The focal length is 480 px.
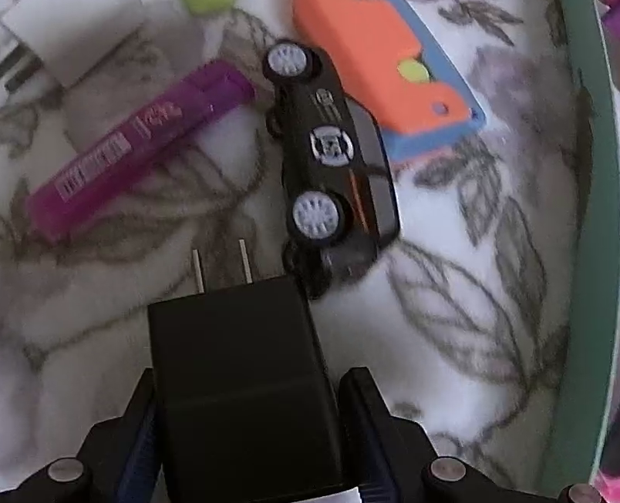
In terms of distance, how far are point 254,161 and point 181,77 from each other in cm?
4.4

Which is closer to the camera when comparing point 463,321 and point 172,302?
point 172,302

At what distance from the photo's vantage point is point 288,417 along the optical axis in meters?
0.10

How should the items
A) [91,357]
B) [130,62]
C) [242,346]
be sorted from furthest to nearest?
[130,62] > [91,357] > [242,346]

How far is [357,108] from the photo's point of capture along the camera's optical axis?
12.0cm

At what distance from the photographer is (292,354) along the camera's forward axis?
0.10m

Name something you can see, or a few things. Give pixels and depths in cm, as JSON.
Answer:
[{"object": "black charger", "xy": [246, 392], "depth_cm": 9.8}, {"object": "green tray", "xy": [604, 195], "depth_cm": 12.0}]

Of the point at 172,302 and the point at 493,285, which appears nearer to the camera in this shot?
the point at 172,302

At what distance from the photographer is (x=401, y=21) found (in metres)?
0.14

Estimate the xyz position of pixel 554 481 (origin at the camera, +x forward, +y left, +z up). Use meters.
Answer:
(0.107, -0.069, -0.061)

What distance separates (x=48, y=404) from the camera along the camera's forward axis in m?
0.12

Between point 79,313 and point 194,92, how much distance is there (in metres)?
0.08

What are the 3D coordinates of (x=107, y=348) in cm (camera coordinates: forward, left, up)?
(12.7, 5.8, -2.9)

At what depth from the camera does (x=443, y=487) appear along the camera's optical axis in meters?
0.07

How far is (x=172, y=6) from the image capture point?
0.535 feet

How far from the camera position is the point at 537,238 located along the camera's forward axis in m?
0.14

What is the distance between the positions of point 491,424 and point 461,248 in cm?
5.2

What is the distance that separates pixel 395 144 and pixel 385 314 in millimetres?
47
